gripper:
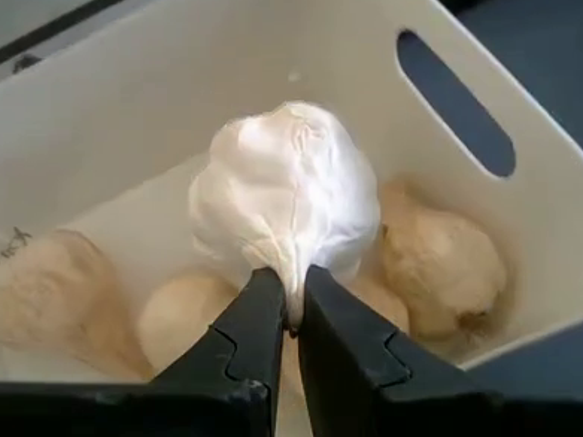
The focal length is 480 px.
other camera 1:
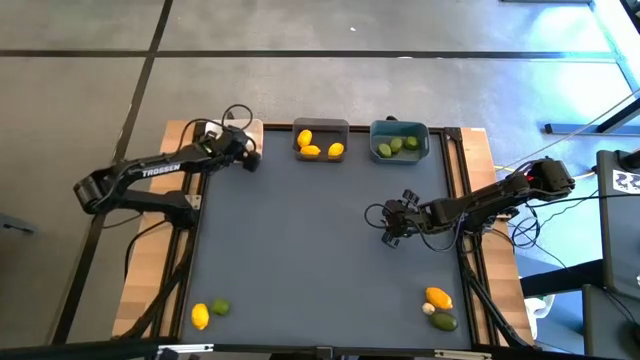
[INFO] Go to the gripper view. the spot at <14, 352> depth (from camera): 6 inches
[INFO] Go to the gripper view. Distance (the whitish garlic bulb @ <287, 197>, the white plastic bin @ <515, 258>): 3 inches
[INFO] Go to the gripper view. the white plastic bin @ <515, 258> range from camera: 6 inches
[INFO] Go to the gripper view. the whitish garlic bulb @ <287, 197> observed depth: 4 inches
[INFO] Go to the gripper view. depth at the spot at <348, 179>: 5 inches
